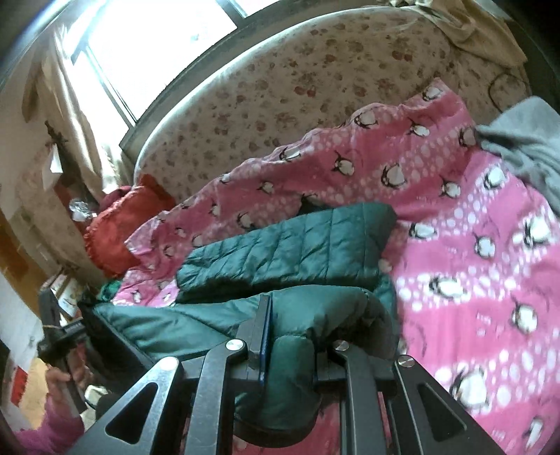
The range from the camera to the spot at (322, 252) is 30.0 centimeters.
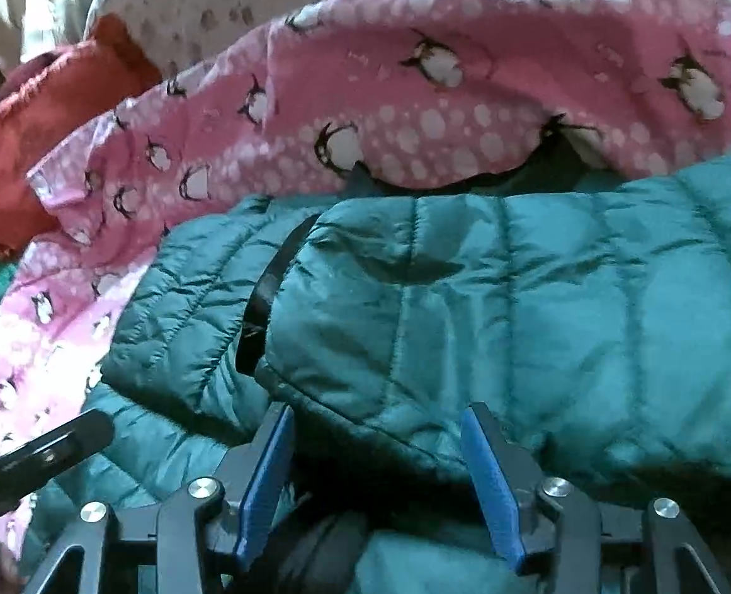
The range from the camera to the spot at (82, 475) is 18.1 centimeters.
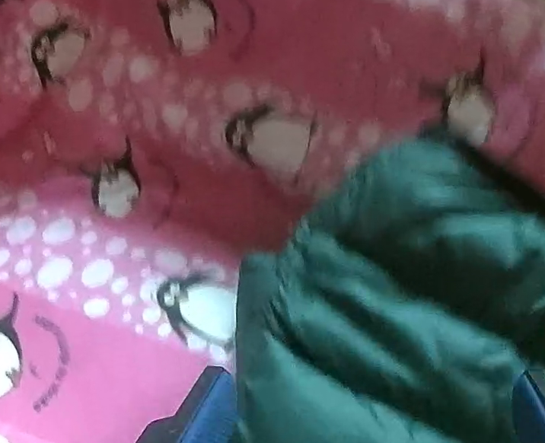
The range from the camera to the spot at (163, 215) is 29.8 centimeters.
